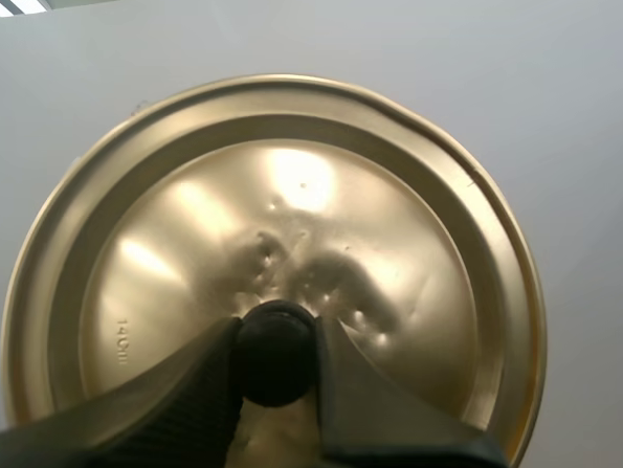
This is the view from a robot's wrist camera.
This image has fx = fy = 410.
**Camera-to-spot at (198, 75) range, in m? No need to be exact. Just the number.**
0.34

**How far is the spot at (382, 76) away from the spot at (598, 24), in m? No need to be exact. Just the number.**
0.27

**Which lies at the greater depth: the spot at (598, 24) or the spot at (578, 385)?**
spot at (578, 385)

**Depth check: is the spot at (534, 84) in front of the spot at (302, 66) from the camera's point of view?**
no

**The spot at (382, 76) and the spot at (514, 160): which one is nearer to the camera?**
spot at (382, 76)

